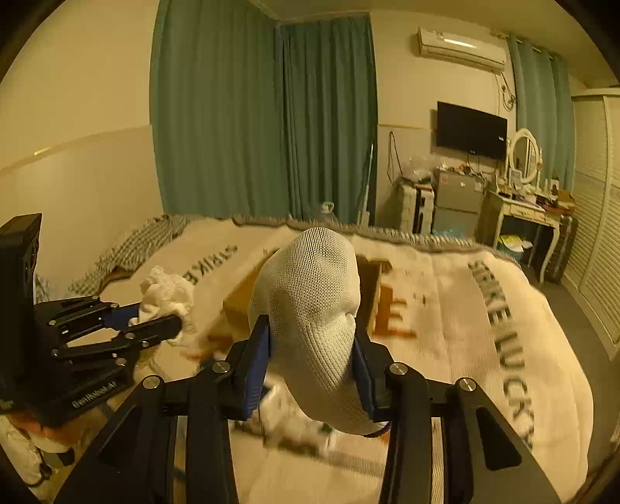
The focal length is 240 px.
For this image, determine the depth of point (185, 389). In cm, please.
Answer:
About 6.6cm.
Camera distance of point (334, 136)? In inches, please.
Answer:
About 82.8in.
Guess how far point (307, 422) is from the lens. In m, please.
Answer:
About 0.270m.
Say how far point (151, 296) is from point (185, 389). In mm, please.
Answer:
About 122mm.
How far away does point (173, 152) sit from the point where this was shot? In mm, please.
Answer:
About 1046mm.
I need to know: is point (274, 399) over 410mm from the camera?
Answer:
No.
